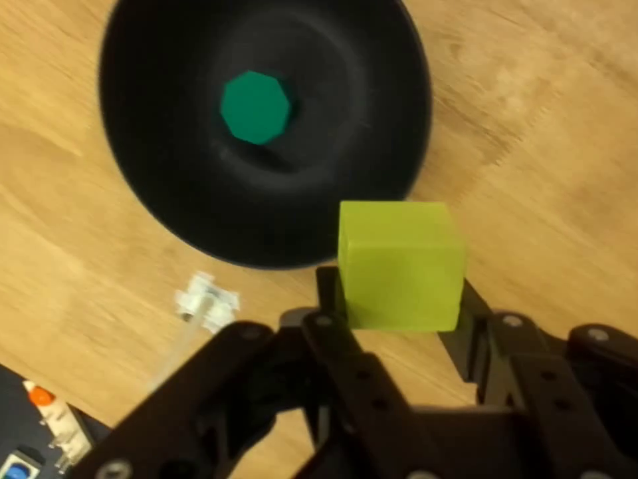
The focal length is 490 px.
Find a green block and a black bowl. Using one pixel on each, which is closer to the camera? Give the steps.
Green block: at (400, 255), depth ≈ 13.8 cm
Black bowl: at (244, 197), depth ≈ 31.6 cm
Depths: 13.8 < 31.6
Closer to the camera: green block
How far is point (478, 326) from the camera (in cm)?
13.4
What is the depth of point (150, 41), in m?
0.26
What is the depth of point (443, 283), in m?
0.14
